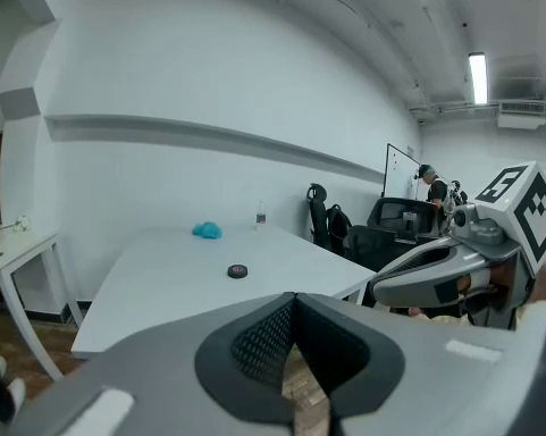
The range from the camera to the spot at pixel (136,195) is 1.059 m.
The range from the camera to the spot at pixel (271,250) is 0.875 m.
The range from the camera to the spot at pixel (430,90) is 1.751 m.
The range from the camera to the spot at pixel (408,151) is 2.612 m.
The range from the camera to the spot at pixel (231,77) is 1.085 m.
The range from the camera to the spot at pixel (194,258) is 0.713 m.
